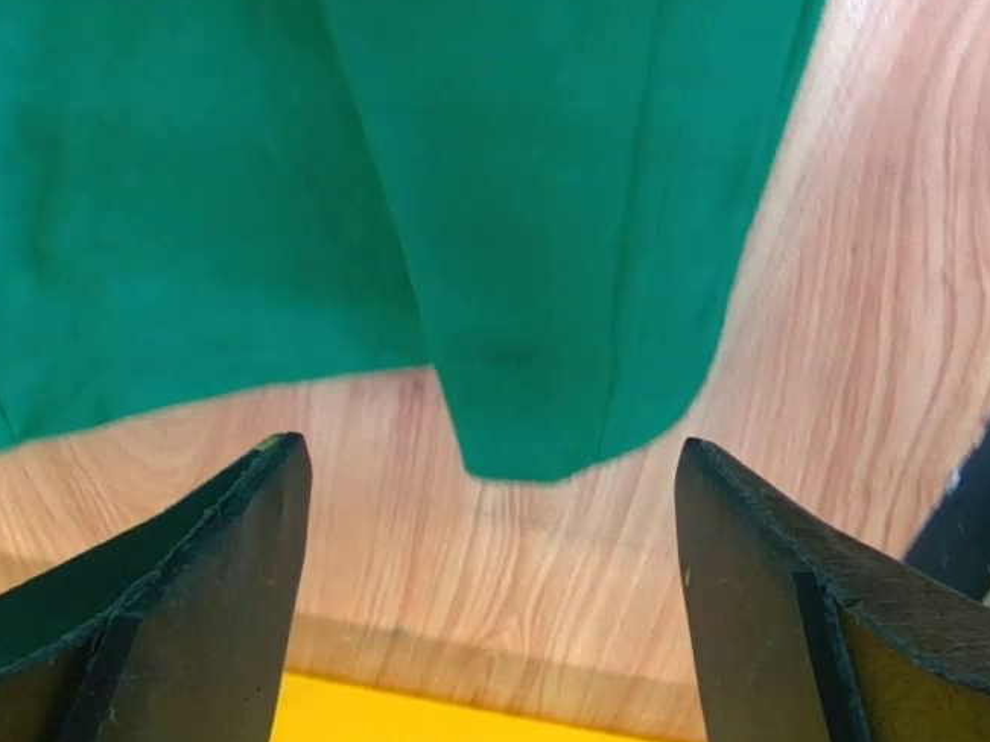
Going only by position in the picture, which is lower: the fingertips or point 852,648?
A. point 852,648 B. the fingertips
A

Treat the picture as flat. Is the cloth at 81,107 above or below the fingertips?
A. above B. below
A

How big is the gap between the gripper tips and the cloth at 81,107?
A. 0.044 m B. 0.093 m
B

